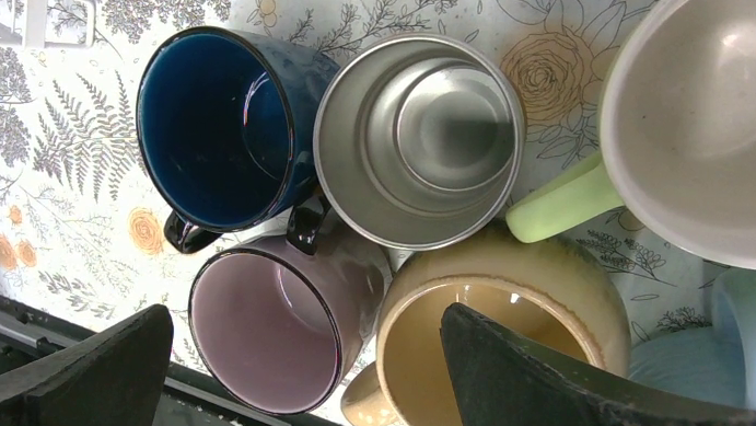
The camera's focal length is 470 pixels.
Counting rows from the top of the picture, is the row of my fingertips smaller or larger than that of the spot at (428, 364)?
The row number is smaller for the fingertips.
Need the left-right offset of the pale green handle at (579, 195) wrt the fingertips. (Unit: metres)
Roughly 0.086 m to the right.
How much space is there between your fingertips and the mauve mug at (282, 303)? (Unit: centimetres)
approx 15.3 cm
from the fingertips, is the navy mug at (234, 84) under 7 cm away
No
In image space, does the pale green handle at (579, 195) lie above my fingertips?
Yes.
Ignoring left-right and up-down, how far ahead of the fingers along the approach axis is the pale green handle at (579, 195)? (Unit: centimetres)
About 2.8 cm.
